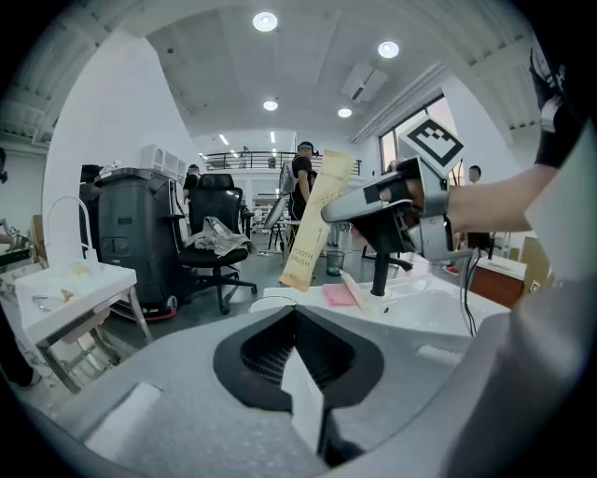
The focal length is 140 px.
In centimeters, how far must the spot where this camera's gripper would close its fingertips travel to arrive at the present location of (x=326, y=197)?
13.6

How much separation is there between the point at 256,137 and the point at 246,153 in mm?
842

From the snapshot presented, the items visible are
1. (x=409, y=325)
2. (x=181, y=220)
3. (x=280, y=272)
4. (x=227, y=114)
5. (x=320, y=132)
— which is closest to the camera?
(x=409, y=325)

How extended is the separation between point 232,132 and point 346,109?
4834 mm

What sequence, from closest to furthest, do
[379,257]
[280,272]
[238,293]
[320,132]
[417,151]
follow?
[417,151], [379,257], [238,293], [280,272], [320,132]

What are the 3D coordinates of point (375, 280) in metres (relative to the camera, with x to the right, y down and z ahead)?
(0.242, 0.136, 0.398)

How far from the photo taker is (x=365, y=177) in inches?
234.66

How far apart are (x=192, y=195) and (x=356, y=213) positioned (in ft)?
4.846

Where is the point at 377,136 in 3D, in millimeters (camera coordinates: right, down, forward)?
(3554, -4507, 5042)

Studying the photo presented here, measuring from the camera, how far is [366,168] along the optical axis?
582.3 centimetres

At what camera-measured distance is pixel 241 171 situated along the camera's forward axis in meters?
5.436

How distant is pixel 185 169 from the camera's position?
232.0cm

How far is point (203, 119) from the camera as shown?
4286 mm

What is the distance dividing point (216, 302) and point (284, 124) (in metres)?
6.803

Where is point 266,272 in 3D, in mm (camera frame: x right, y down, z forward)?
(-411, 455, 1774)

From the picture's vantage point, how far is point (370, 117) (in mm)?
4384

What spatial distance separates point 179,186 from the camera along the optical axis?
98.0 cm

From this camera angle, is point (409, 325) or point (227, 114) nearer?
point (409, 325)

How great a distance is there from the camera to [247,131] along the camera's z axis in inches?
203.14

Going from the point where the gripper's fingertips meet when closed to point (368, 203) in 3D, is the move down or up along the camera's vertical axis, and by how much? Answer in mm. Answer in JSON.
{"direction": "up", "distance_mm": 91}

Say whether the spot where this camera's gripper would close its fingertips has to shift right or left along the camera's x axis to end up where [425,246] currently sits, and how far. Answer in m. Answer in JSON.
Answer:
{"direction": "right", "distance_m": 0.125}

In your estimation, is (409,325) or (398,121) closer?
(409,325)

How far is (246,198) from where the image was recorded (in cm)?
573.1

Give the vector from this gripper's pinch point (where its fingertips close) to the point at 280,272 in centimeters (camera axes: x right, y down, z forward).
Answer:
(-24.1, 40.8, 170.3)

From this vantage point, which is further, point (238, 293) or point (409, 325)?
point (238, 293)

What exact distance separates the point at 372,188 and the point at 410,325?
33.7 centimetres

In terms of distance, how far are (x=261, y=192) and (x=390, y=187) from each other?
6316 mm
